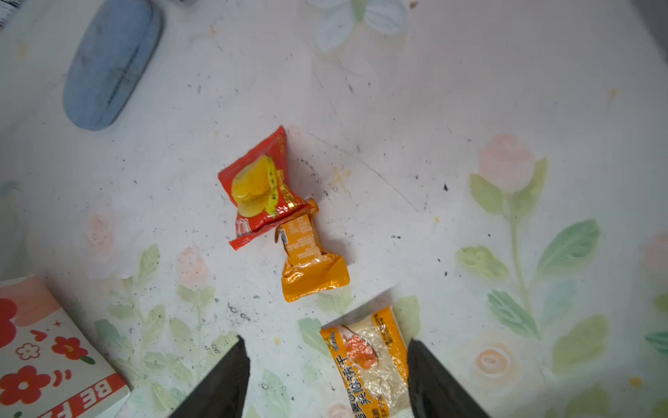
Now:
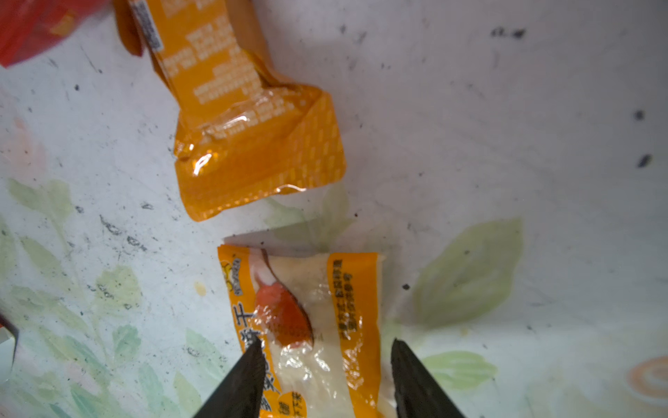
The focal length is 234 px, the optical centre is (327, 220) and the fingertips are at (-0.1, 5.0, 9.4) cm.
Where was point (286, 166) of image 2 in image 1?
[328, 279]
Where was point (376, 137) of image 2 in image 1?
[359, 266]
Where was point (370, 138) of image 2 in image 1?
[357, 267]
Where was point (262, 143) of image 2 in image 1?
[318, 271]
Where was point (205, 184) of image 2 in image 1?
[294, 286]
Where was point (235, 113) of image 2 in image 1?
[310, 261]
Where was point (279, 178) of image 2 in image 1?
[326, 283]
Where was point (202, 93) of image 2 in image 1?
[300, 255]
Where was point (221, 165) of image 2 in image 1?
[301, 278]
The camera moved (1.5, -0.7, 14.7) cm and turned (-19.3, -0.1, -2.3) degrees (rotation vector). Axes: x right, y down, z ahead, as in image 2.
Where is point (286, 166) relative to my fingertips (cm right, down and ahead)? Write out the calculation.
Same point in image 1: (328, 279)
Lens distortion: small
Corrected for the turn = (328, 279) rotated by (19.3, 0.1, 2.3) degrees = (328, 199)
Disparity in x = 328 − 286 = 42 px
Pixels from centre = 328 − 327 = 1 px
Depth = (focal length × move right − pixels from centre × move ahead) ÷ disparity = (234 × 1.5 − 1 × 14.7) ÷ 42 = (351 − 14.7) ÷ 42 = 336.3 ÷ 42 = 8.0 cm
Right of the camera = (x − centre x) × depth ÷ focal length = (286 − 327) × 8.0 ÷ 234 = -1.4 cm
Down from the camera = (y − centre y) × depth ÷ focal length = (166 − 220) × 8.0 ÷ 234 = -1.8 cm
From the fingertips = (right, down, depth) − fingertips = (-1.4, -1.8, 8.0) − (-0.1, 5.0, 9.4) = (-1.3, -6.8, -1.4) cm
Would closing now pinch that exact spot? no
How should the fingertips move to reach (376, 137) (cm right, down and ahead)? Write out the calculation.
Same point in image 1: (359, 266)
Lens distortion: small, but non-square pixels can throw off triangulation
Estimated depth ≈ 8.3 cm
Right of the camera ≈ 1.7 cm
Down from the camera ≈ -2.8 cm
From the fingertips = (right, down, depth) − fingertips = (1.7, -2.8, 8.3) − (-0.1, 5.0, 9.4) = (1.8, -7.8, -1.1) cm
Would closing now pinch that exact spot? no
